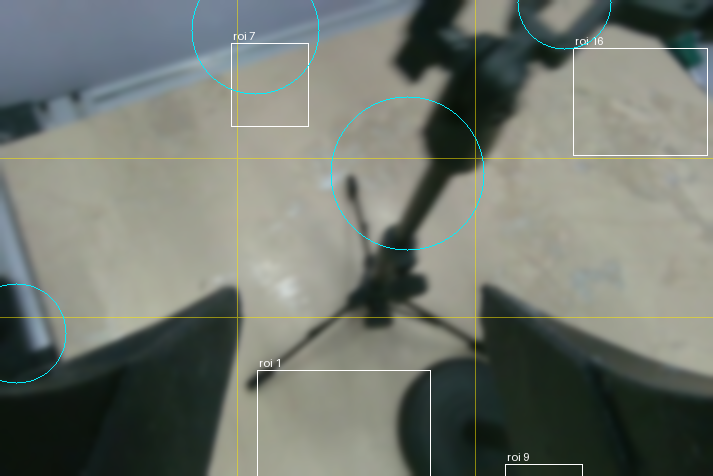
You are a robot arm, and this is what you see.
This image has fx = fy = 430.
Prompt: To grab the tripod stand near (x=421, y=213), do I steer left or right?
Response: Right.

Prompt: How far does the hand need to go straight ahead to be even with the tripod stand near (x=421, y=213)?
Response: 0.052 m.

